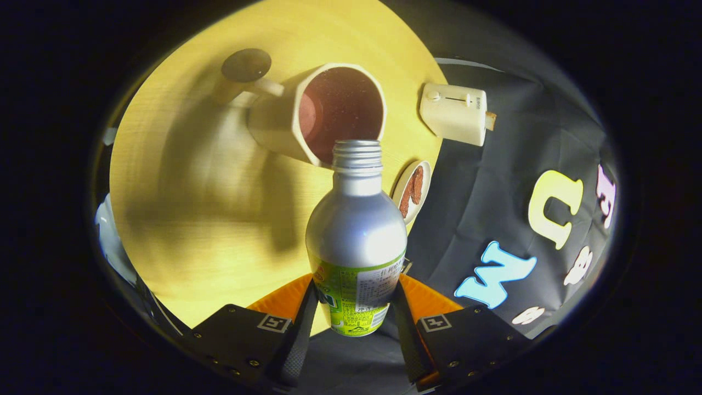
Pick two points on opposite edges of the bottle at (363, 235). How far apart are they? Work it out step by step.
Actual size: about 5.8 cm
Opposite edges: (307, 248), (406, 226)
Apparent size = sqrt((406 - 307)^2 + (248 - 226)^2) = 101 px
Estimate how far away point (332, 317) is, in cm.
12.2
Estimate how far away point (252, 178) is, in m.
0.19
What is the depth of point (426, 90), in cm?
33.9
